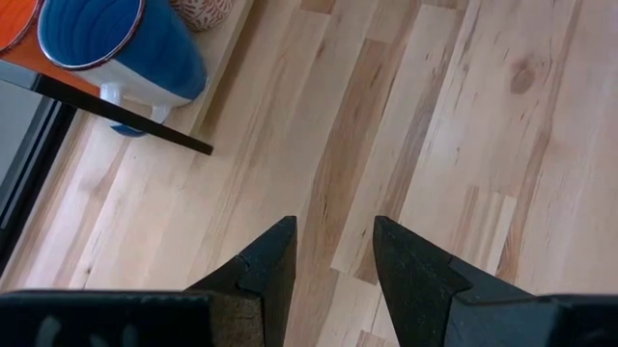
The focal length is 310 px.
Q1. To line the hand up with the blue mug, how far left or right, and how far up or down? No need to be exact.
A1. To point right at the blue mug, I need to shift 5 in to the left and 2 in up.

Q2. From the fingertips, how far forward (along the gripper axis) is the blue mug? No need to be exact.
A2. For the fingertips to be even with the blue mug, the arm must advance 5 in.

